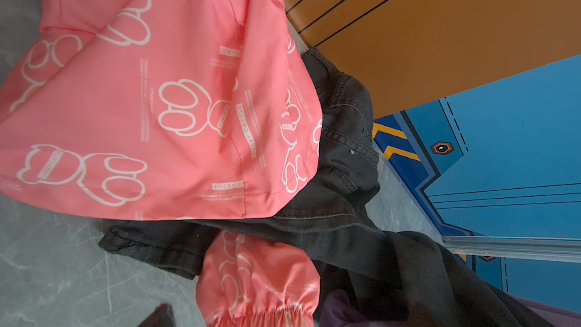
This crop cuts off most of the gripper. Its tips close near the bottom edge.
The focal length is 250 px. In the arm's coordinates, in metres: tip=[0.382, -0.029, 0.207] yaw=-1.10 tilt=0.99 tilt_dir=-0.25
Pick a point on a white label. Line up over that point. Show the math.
White label: at (231, 185)
Going straight down, the gripper lands at: (136, 270)
Gap right in the picture ≈ 0.042 m
Gap up in the picture ≈ 0.067 m
Picture right, in the arm's axes = (cos(yaw), sin(yaw)) = (cos(-1.10), sin(-1.10)) = (0.454, -0.891)
Picture up, in the arm's axes = (-sin(yaw), cos(yaw)) = (0.891, 0.454)
Move = gap right × picture right + gap up × picture up = 0.042 × (0.454, -0.891) + 0.067 × (0.891, 0.454) = (0.079, -0.007) m
New position = tip + move = (0.382, -0.029) + (0.079, -0.007) = (0.461, -0.036) m
Distance to move = √(0.079² + (-0.007)²) = 0.079 m
Lined up before the move (within 0.02 m)? 0.079 ≥ 0.02, so no
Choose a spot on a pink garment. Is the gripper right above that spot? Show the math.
Pink garment: at (152, 114)
Going straight down, the gripper lands at: (136, 270)
Gap right in the picture ≈ -0.023 m (measured in the arm's xy plane; from this camera angle, the point appears right of the landing spot)
Gap up in the picture ≈ 0.106 m
Picture right, in the arm's axes = (cos(yaw), sin(yaw)) = (cos(-1.10), sin(-1.10)) = (0.454, -0.891)
Picture up, in the arm's axes = (-sin(yaw), cos(yaw)) = (0.891, 0.454)
Move = gap right × picture right + gap up × picture up = -0.023 × (0.454, -0.891) + 0.106 × (0.891, 0.454) = (0.084, 0.069) m
New position = tip + move = (0.382, -0.029) + (0.084, 0.069) = (0.466, 0.040) m
Distance to move = √(0.084² + 0.069²) = 0.109 m
Lined up (within 0.02 m)? 0.109 ≥ 0.02, so no
